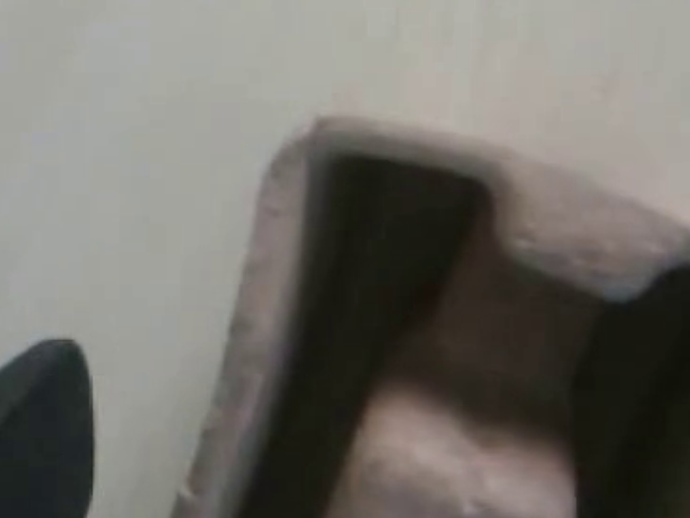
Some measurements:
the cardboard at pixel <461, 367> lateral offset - right by 0.2 in
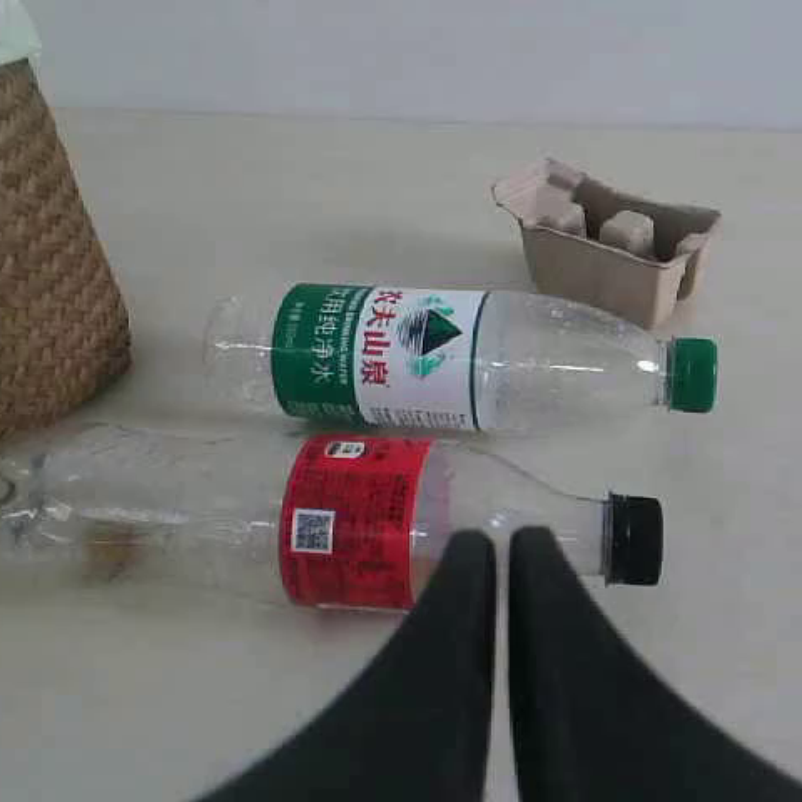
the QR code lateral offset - left by 2.5 in
